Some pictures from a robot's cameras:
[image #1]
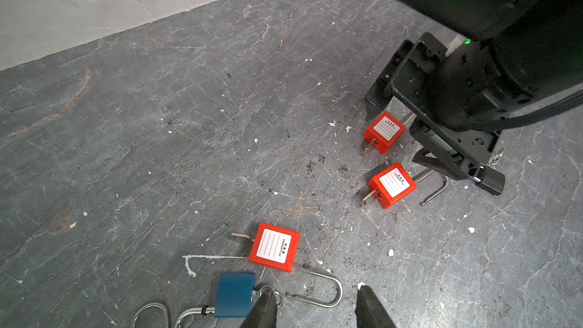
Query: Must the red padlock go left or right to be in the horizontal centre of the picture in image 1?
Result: Left
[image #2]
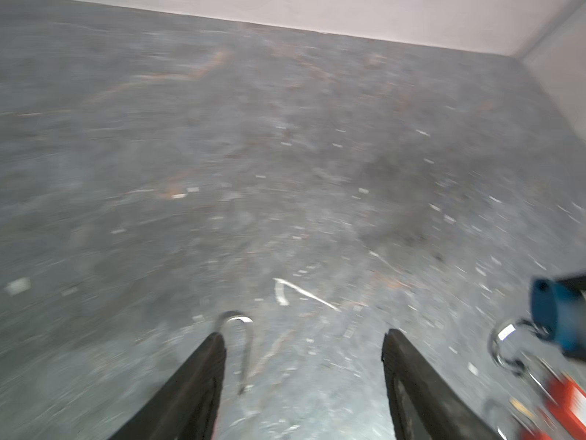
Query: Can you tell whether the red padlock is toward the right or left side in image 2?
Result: Right
